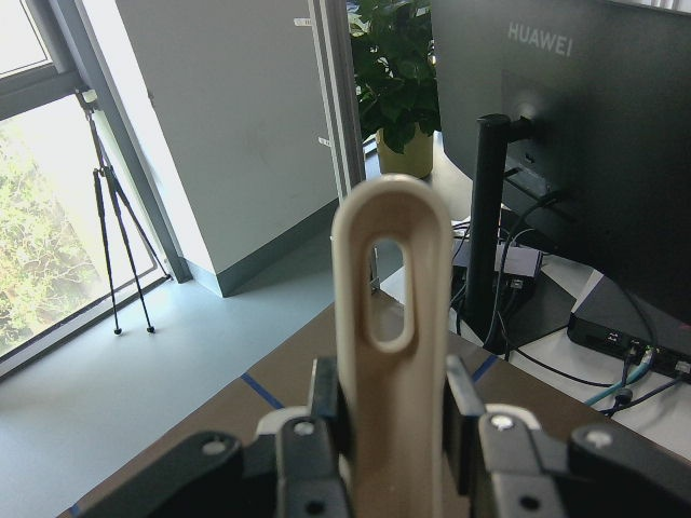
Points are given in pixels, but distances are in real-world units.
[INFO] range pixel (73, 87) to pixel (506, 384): 1.7 metres
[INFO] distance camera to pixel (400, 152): 2.3 metres
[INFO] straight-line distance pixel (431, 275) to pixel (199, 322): 1.9 metres
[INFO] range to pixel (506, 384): 0.6 metres
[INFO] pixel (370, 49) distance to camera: 2.2 metres
